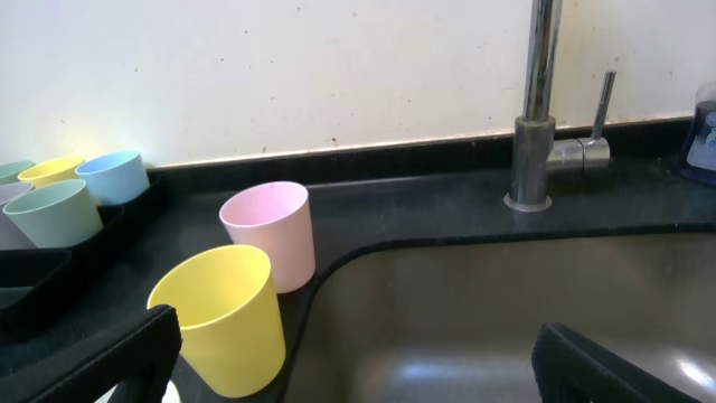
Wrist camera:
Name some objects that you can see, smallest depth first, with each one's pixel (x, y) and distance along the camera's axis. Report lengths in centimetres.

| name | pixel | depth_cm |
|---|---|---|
| yellow cup | [224, 299] | 27.3 |
| black tray | [37, 286] | 33.4 |
| light purple cup | [274, 217] | 35.0 |
| metal faucet | [536, 153] | 37.1 |
| light green cup | [62, 214] | 38.8 |
| dark soap bottle | [697, 158] | 40.3 |
| metal sink | [454, 324] | 42.3 |
| light blue cup | [120, 177] | 46.7 |
| yellow cup | [47, 172] | 50.2 |

